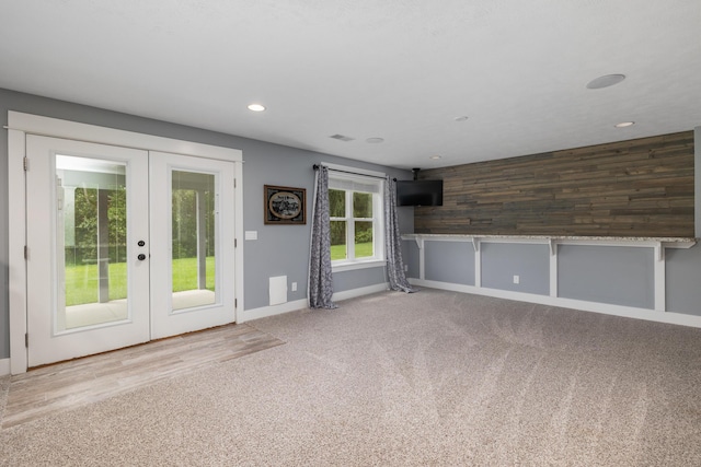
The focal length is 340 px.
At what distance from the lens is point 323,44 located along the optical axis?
2.14 metres

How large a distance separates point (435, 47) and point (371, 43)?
412mm

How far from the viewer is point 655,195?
4.35 metres

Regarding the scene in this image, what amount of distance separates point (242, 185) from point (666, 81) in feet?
13.8

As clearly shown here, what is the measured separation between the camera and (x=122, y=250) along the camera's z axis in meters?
3.47

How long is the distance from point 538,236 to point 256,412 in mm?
4428

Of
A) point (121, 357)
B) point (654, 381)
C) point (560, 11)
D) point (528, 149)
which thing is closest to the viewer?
point (560, 11)

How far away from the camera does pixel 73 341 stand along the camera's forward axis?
3.18 metres

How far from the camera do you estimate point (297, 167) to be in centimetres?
493

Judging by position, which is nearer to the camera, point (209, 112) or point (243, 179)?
point (209, 112)

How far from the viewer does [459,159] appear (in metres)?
5.76

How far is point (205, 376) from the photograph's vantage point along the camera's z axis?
2775 millimetres

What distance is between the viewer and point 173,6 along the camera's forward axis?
5.83 feet

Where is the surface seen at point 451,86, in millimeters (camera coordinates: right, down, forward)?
(830, -1203, 2814)

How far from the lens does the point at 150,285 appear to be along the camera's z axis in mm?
3623

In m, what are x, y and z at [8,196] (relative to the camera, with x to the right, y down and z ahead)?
(-2.84, -0.31, 2.85)

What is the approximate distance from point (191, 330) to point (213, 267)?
0.76 m

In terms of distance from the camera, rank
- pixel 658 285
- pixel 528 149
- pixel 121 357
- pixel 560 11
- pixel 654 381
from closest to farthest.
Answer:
pixel 560 11 < pixel 654 381 < pixel 121 357 < pixel 658 285 < pixel 528 149

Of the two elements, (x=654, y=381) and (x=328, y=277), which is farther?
(x=328, y=277)

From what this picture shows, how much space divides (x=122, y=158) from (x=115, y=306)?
149 centimetres

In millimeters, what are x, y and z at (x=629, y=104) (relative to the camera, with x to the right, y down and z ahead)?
(2602, -1206, 3205)

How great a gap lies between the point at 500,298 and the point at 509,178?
6.47 feet

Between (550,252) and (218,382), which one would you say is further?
(550,252)
